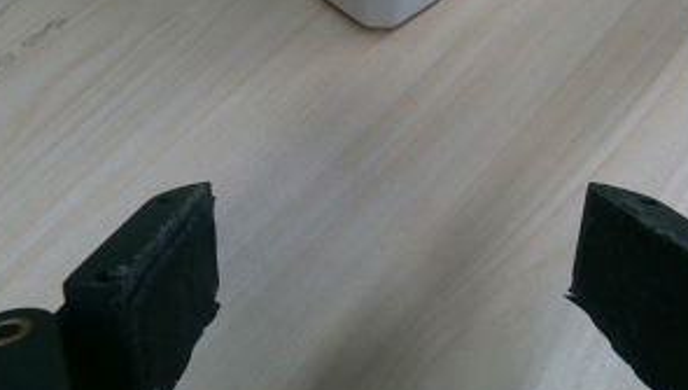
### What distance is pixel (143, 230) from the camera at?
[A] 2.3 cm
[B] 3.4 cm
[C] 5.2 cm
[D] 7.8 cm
D

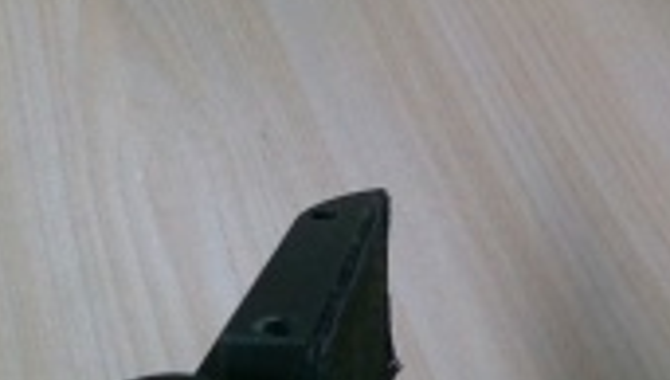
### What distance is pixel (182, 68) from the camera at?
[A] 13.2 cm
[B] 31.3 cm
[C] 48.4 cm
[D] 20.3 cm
D

